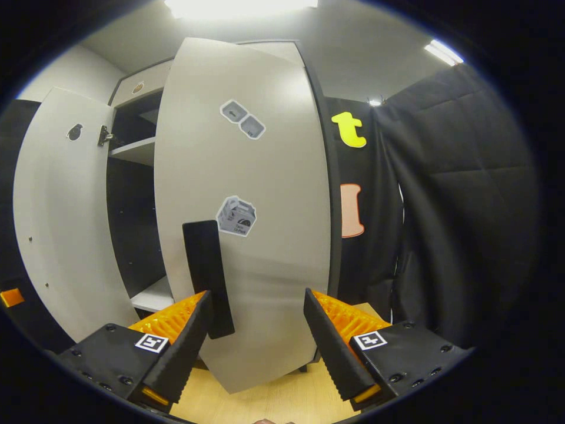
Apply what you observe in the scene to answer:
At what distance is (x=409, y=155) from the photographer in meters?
0.781

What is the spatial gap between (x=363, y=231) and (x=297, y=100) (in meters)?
0.859

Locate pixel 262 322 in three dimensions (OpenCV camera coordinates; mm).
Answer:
(-30, 229, 284)

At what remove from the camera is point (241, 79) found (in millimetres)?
249

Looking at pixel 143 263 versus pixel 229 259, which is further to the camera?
pixel 143 263

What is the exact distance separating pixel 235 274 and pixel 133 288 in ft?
1.204

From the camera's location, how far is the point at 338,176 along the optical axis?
0.294m

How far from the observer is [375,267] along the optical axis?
3.058 feet

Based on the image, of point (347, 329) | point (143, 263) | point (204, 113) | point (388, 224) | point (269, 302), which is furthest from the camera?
point (388, 224)

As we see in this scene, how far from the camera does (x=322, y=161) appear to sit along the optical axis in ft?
0.933

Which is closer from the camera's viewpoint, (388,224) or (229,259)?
(229,259)

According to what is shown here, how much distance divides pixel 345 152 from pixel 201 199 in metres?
0.901

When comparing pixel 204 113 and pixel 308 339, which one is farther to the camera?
pixel 308 339

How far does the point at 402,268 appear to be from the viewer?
0.849 metres

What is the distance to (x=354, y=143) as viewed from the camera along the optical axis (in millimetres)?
953

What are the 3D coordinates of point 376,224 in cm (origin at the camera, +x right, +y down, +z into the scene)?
(53.3, 7.3, 95.7)

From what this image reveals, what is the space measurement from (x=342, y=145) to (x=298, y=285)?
0.908 metres

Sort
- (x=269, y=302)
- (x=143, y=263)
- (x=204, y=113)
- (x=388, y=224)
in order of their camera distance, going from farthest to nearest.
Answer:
(x=388, y=224), (x=143, y=263), (x=269, y=302), (x=204, y=113)

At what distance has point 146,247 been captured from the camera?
18.23 inches

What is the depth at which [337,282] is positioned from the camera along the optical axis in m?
0.306

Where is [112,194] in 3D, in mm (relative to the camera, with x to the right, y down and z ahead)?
(-420, -56, 318)

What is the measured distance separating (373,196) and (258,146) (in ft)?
2.943

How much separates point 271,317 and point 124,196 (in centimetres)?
49.6
